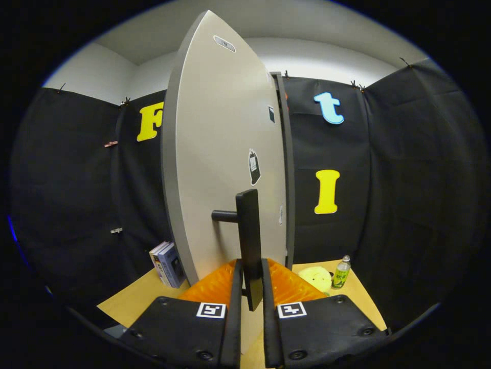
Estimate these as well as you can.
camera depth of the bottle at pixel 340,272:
47.3 centimeters
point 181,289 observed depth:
60.7 centimeters
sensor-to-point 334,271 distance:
62.9 centimeters
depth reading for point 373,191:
77.7 centimeters
